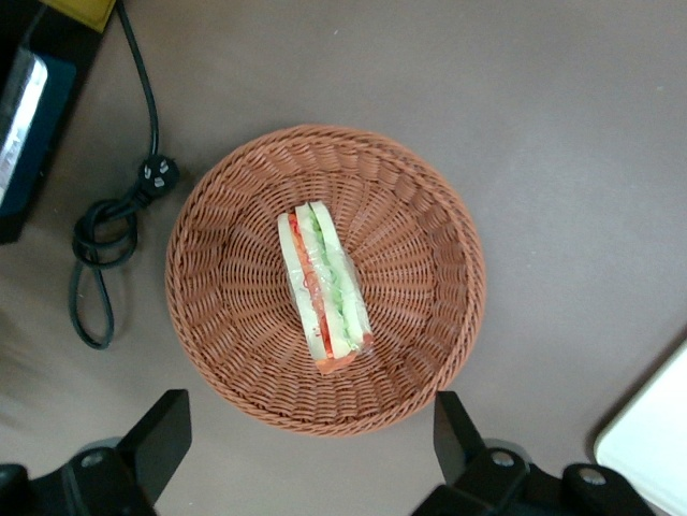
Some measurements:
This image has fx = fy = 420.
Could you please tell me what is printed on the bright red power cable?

The power cable is actually black, not bright red.

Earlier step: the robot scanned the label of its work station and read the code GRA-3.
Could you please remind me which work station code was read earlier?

GRA-3

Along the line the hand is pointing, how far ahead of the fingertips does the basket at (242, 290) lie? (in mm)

263 millimeters.

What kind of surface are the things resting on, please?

A plain, smooth grey surface

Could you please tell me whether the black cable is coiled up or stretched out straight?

Partly coiled up

